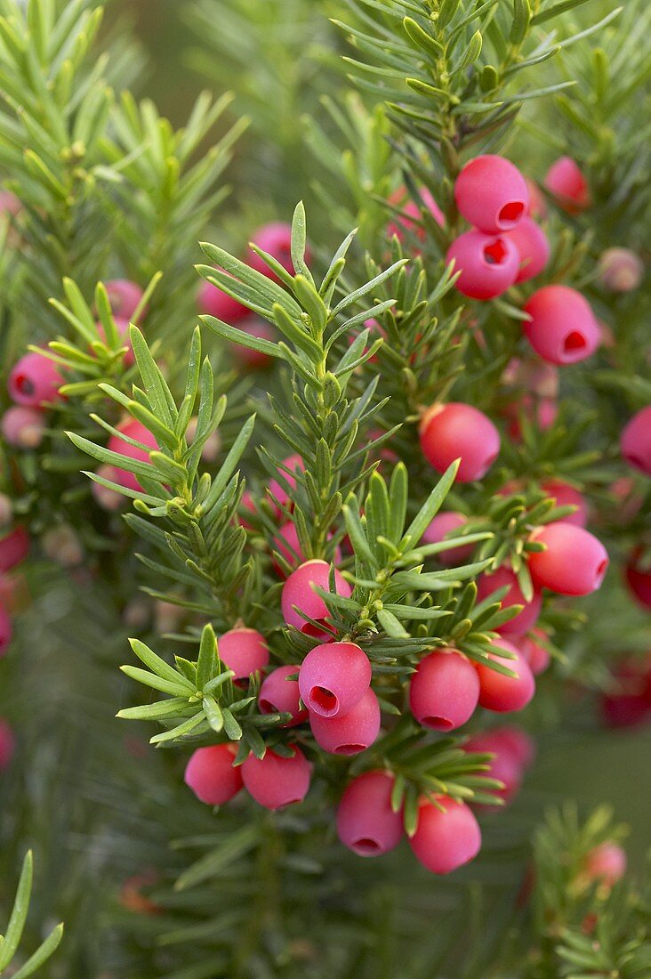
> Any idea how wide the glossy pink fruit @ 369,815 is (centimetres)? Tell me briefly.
Something like 0.9 centimeters.
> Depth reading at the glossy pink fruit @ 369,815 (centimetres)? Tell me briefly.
The camera is 20.2 centimeters from the glossy pink fruit @ 369,815.
